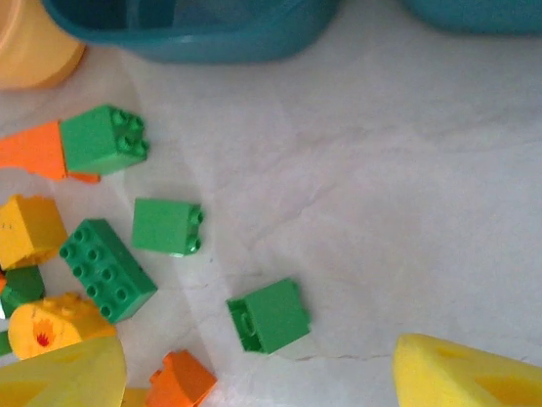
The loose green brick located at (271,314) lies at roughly 19.8 cm from the camera.
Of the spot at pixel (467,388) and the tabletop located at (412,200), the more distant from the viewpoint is the tabletop located at (412,200).
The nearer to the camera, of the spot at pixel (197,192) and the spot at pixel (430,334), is the spot at pixel (430,334).
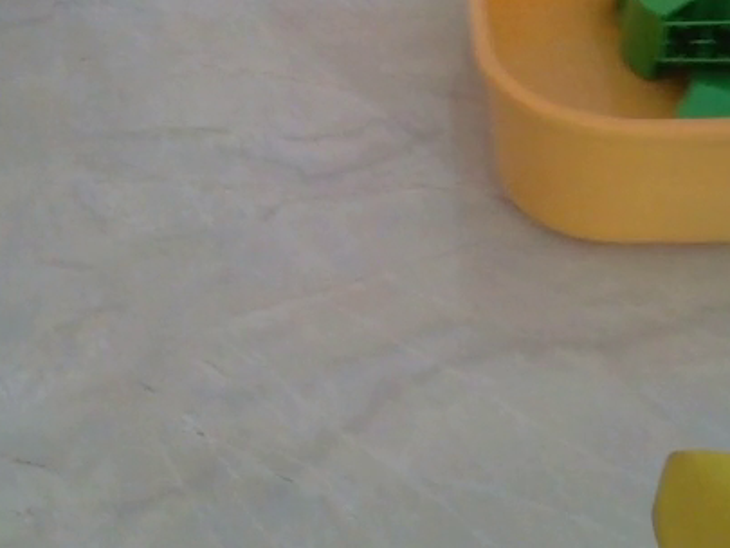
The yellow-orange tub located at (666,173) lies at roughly 22.4 cm from the camera.
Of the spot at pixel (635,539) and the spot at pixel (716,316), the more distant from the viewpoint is the spot at pixel (716,316).
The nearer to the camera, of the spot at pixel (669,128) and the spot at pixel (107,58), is the spot at pixel (669,128).
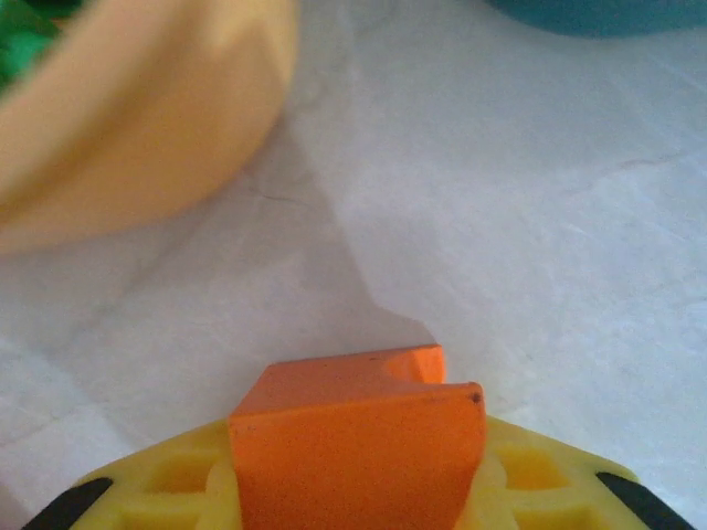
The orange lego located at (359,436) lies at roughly 6.1 cm from the camera.
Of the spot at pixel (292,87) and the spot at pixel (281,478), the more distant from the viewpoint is the spot at pixel (292,87).
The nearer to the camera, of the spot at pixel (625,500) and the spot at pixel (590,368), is the spot at pixel (625,500).
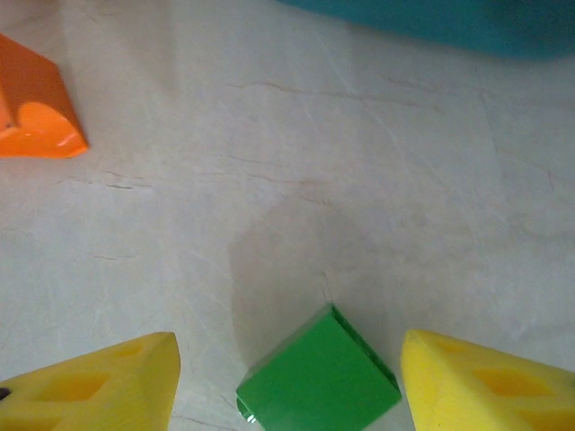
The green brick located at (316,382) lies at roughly 10.0 cm from the camera.
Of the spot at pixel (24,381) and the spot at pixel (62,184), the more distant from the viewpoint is the spot at pixel (62,184).
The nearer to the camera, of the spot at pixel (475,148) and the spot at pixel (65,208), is the spot at pixel (475,148).
